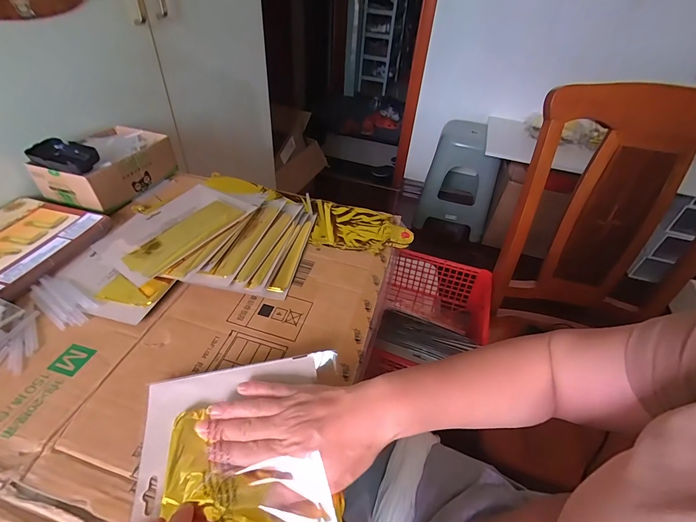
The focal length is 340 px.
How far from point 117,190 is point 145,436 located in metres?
0.428

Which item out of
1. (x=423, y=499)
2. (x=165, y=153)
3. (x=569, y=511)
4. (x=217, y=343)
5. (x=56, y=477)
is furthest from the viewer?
(x=165, y=153)

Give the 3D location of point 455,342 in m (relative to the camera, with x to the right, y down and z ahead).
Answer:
(0.221, 0.168, 0.707)

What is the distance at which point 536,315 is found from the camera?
3.204 feet

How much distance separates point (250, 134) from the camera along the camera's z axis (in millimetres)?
1434

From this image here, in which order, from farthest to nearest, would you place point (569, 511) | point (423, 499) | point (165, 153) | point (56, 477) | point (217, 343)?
point (165, 153) → point (423, 499) → point (217, 343) → point (56, 477) → point (569, 511)

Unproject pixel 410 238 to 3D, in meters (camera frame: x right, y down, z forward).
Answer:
(0.106, -0.038, 0.583)

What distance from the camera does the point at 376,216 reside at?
617 millimetres

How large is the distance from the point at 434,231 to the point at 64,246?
185.1cm

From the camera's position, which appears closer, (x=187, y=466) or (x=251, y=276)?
(x=187, y=466)

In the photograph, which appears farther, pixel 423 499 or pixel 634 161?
pixel 634 161

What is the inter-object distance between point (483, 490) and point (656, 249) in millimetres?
2230

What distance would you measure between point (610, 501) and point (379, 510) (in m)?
0.319

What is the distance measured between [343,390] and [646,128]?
911 millimetres

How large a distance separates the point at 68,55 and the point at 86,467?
29.00 inches

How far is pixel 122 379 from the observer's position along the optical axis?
1.172 ft

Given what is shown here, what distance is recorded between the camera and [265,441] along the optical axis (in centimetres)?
29.2

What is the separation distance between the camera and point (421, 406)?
30.2 centimetres

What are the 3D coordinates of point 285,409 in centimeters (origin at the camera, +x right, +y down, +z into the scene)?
(-5.6, 13.3, 30.6)

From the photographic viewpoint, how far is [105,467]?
299 millimetres

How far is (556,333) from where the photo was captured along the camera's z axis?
34.6 cm

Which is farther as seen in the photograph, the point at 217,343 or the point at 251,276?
the point at 251,276

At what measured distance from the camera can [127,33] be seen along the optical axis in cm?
67.3
